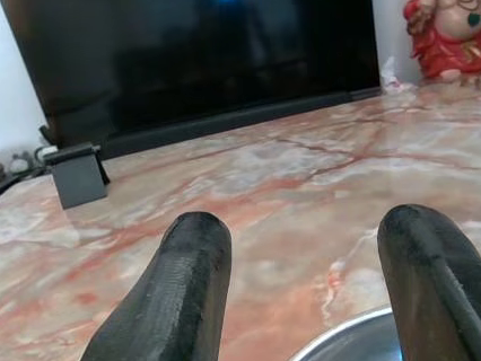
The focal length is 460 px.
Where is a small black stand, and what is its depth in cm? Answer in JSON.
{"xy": [77, 174], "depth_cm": 65.4}
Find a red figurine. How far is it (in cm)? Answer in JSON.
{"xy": [460, 14], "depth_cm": 134.8}
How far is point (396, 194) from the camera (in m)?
0.476
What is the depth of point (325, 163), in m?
0.609
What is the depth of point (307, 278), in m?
0.366
